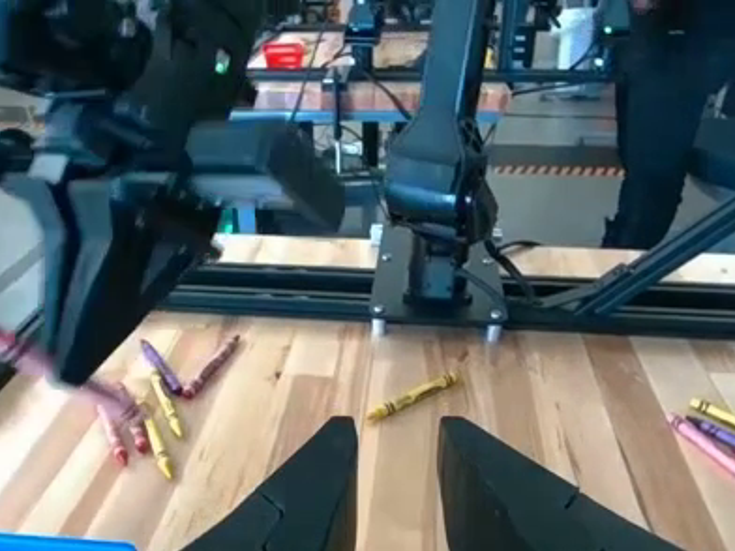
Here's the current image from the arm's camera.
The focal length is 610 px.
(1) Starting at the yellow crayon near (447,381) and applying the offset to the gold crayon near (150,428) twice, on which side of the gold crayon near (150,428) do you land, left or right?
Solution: Left
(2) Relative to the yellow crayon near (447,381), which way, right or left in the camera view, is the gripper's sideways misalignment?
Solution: Left
